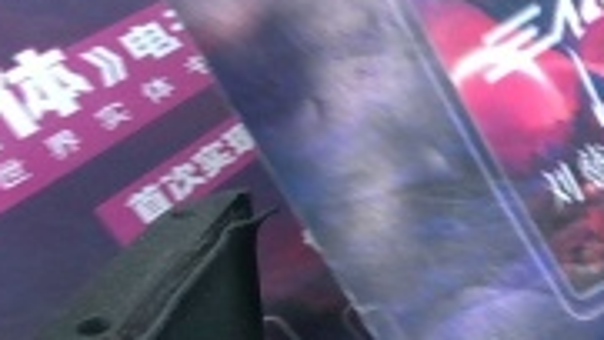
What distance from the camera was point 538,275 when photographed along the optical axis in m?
0.097

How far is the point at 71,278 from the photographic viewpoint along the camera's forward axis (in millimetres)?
120

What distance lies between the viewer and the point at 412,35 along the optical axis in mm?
95

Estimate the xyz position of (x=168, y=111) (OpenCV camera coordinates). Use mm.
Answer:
(-24, -11, 141)

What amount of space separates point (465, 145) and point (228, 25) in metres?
0.034

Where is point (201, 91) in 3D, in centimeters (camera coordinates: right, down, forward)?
(-1.8, -1.5, 14.4)

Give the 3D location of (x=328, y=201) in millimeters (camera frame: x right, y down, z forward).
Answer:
(4, 4, 96)

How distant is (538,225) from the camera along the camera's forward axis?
9.7cm

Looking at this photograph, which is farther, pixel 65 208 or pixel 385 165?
pixel 65 208

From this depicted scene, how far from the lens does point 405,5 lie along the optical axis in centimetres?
9.5

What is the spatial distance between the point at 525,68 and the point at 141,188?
69mm

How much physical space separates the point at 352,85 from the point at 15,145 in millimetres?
67

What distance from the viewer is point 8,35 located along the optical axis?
14.8 centimetres

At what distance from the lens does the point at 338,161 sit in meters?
0.096

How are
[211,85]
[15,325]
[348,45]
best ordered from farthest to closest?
[211,85]
[15,325]
[348,45]

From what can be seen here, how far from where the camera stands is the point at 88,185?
130 mm

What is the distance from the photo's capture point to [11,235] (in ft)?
0.405

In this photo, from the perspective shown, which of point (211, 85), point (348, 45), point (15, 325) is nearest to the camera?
point (348, 45)

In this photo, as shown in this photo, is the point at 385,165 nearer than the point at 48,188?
Yes

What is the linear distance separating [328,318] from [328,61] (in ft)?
0.143

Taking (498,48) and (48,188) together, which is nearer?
(498,48)

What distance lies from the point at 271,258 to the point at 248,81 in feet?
0.127
